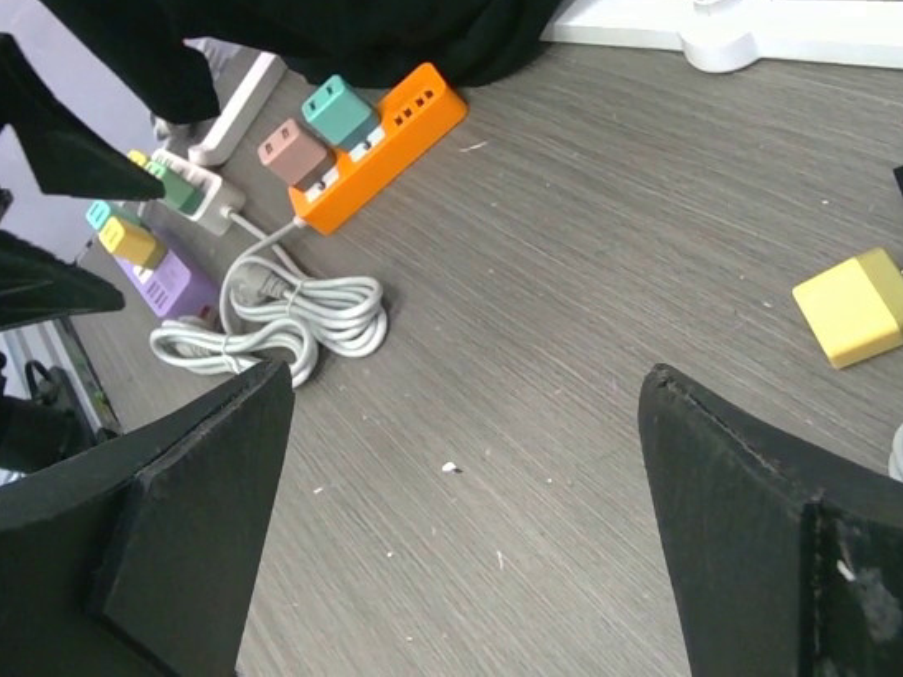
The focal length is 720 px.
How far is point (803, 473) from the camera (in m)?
0.085
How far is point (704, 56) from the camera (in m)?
0.437
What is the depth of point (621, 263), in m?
0.427
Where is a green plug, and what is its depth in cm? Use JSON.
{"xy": [189, 197], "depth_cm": 65.0}
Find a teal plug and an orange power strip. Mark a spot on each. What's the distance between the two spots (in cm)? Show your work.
Teal plug: at (340, 116), depth ~ 54.3 cm
Orange power strip: at (423, 108), depth ~ 54.5 cm
Gap in the image plane ~ 6.3 cm
Depth gap = 54.5 - 54.3 = 0.2 cm
Straight-line distance = sqrt(gap in the image plane**2 + depth gap**2) = sqrt(6.3**2 + 0.2**2) = 6.3 cm
